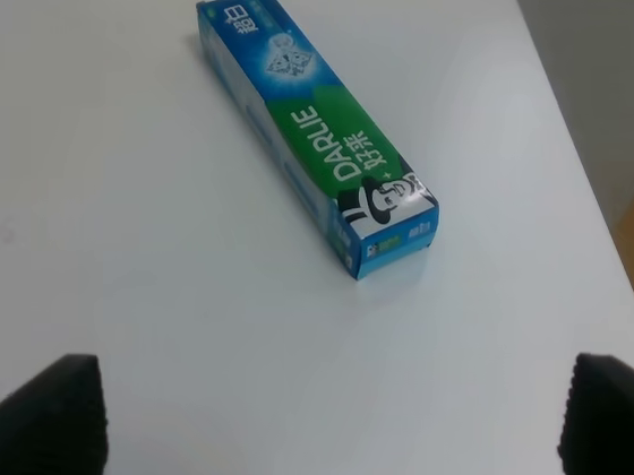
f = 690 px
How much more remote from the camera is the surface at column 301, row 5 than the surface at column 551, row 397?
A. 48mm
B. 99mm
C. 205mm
C.
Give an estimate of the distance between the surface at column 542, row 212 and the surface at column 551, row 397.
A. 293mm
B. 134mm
B.
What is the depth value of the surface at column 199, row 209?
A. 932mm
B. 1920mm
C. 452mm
C.
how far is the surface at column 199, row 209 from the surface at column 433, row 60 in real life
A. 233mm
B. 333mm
A.
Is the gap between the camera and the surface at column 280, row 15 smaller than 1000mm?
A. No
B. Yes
B.
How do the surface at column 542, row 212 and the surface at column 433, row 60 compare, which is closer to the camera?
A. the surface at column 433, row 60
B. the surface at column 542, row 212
B.
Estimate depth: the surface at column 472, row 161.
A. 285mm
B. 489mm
B.
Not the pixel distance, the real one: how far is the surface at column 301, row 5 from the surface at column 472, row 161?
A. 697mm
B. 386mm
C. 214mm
C.
